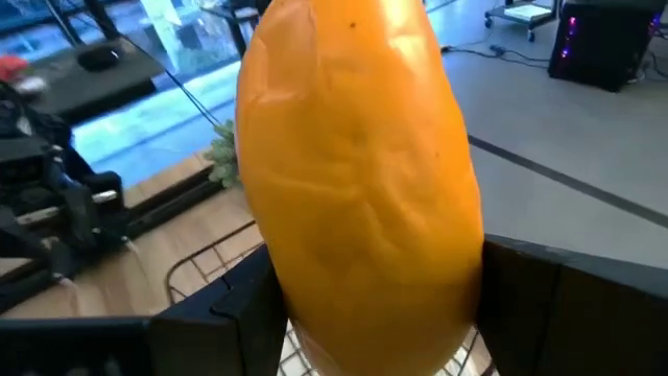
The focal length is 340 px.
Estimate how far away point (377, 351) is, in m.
0.085
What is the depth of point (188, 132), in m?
2.799
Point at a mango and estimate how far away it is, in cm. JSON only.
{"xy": [359, 179], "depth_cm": 7.3}
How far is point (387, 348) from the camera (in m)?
0.085
